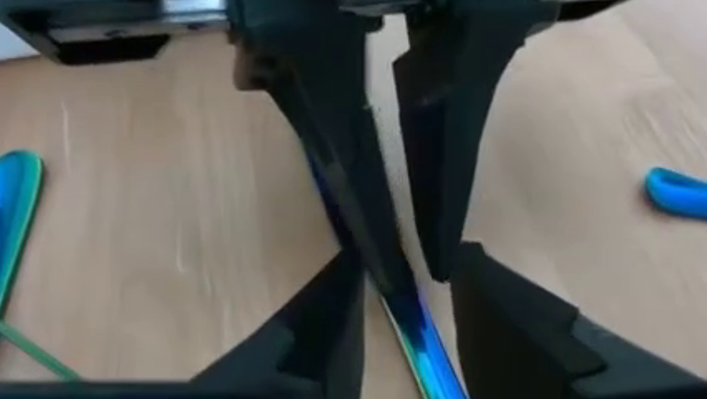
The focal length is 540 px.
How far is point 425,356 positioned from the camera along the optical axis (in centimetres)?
16.1

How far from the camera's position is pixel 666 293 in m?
0.178

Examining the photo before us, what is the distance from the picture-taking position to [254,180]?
200 mm

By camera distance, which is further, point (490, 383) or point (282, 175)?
point (282, 175)

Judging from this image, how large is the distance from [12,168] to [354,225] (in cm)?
13.3

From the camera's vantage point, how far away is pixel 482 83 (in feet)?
0.478

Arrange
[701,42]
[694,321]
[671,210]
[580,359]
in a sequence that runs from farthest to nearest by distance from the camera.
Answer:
[701,42] > [671,210] > [694,321] > [580,359]

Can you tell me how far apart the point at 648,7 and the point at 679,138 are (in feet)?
0.297

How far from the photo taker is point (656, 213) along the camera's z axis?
19.6 centimetres

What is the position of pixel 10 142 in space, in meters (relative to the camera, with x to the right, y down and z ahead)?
(-0.133, -0.022, 0.207)

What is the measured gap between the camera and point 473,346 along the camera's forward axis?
0.090 metres

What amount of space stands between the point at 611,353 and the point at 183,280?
14.1 cm

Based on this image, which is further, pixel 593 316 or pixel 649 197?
pixel 649 197

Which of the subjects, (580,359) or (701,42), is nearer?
(580,359)

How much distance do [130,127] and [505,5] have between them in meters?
0.150

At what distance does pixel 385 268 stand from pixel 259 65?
65mm

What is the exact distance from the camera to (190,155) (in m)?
0.206

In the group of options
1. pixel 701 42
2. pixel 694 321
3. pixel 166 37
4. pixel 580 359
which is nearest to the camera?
pixel 580 359

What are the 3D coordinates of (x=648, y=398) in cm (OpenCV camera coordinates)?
(2.6, 1.7, 4.8)

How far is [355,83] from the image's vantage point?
0.137 m

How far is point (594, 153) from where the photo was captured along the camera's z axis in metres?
0.212

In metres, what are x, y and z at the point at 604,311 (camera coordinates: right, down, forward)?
(0.080, 0.036, 0.174)

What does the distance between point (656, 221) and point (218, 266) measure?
155mm
